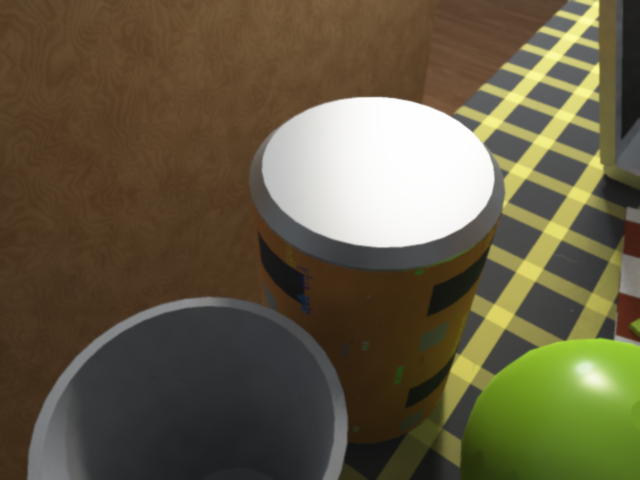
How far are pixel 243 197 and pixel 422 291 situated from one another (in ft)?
1.31

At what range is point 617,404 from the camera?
15.0 centimetres

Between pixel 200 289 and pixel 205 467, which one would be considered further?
pixel 200 289

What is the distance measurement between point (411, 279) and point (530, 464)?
0.06 metres

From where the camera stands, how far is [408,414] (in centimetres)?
20.8

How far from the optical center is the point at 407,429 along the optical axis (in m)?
0.22

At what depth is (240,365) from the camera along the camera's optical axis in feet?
0.57

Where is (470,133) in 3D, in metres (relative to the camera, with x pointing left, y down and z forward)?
(-0.046, -0.032, 0.176)

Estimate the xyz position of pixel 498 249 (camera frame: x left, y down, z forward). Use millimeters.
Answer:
(-90, 5, 292)

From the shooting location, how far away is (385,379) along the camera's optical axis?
18.4 centimetres

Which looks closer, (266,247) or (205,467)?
(266,247)

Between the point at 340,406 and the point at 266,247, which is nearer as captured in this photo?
the point at 340,406

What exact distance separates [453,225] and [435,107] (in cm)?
133.9

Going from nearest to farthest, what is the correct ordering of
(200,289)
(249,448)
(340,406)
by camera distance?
(340,406) → (249,448) → (200,289)

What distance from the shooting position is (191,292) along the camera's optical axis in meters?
0.54

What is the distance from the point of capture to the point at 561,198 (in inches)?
12.51

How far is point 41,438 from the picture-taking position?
0.13 m

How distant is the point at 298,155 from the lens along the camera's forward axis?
0.552 ft

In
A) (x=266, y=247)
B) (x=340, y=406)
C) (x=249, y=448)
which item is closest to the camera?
(x=340, y=406)

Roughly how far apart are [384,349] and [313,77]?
0.41m

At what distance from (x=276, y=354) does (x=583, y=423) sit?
8.2 centimetres

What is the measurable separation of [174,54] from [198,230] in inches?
6.37

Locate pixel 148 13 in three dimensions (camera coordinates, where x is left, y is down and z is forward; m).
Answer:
(0.106, -0.140, 0.358)
